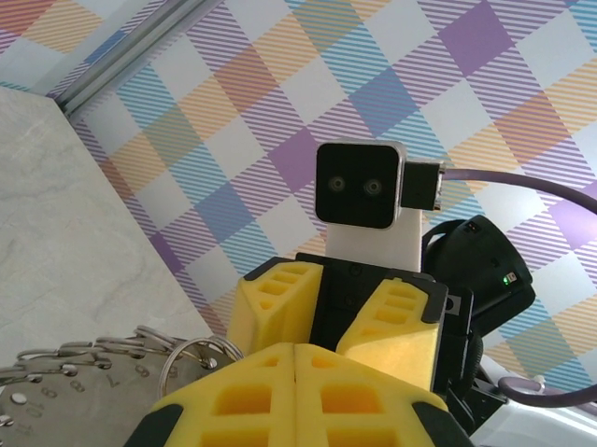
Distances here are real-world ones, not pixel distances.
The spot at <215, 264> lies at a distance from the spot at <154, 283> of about 0.15 m.
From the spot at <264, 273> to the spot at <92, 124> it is 0.71 m.
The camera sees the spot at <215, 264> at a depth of 0.72 m.
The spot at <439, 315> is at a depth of 0.12 m.
